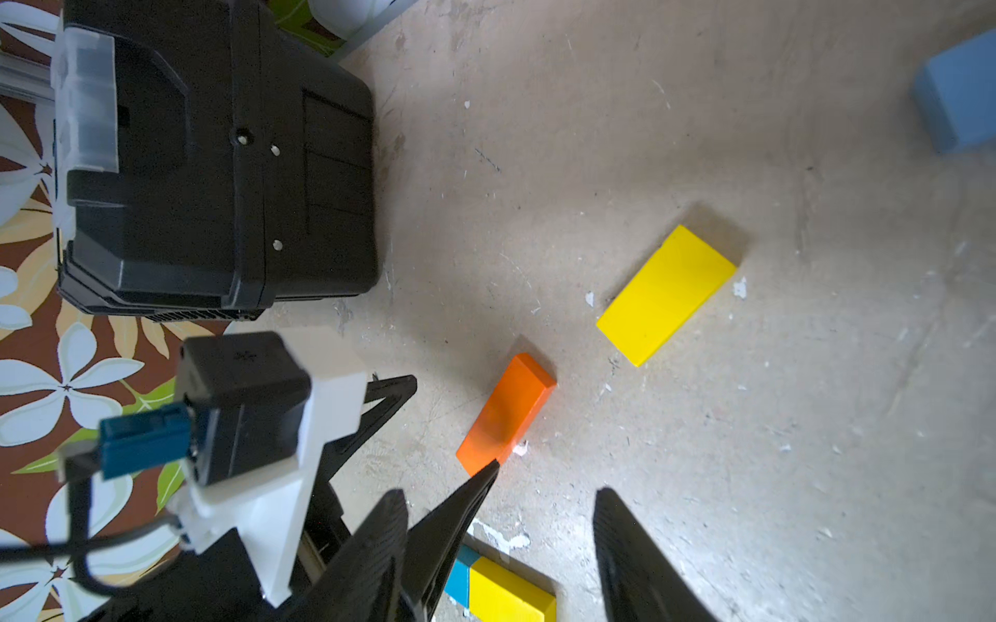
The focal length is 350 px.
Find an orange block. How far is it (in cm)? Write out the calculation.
Position in the image: (523, 390)
Endpoints: (484, 405), (525, 431)
Apparent span = √((525 − 484)² + (431 − 405)²) = 49 px
True span ≈ 3.1 cm
Distance = focal length × true span ÷ apparent span = 350 × 3.1 ÷ 49 = 22.1 cm
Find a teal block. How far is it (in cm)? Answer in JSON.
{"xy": [458, 590], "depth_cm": 25.1}
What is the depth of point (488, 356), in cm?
24.9
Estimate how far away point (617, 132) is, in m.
0.193
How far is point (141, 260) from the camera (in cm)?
20.0
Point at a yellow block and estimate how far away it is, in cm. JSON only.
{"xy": [686, 270], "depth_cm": 15.9}
